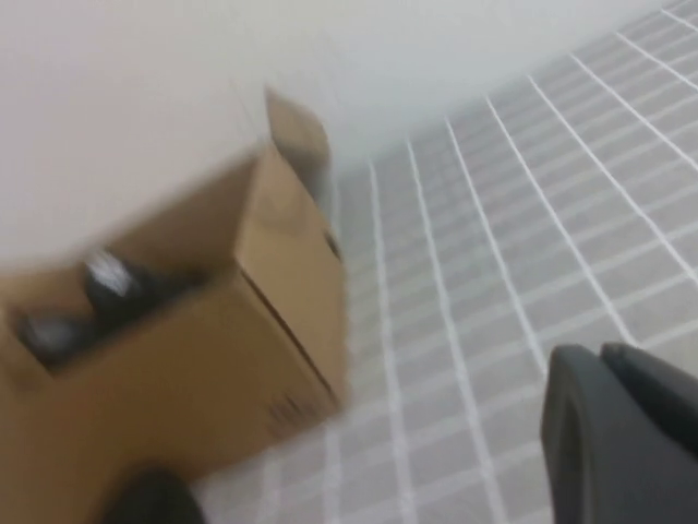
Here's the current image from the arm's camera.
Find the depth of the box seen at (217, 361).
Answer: The camera is 0.42 m from the box seen at (217, 361).
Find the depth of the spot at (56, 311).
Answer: The camera is 0.63 m from the spot at (56, 311).
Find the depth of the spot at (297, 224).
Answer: The camera is 0.52 m from the spot at (297, 224).
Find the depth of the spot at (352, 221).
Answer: The camera is 0.67 m from the spot at (352, 221).
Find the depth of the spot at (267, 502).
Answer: The camera is 0.42 m from the spot at (267, 502).
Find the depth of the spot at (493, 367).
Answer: The camera is 0.41 m from the spot at (493, 367).
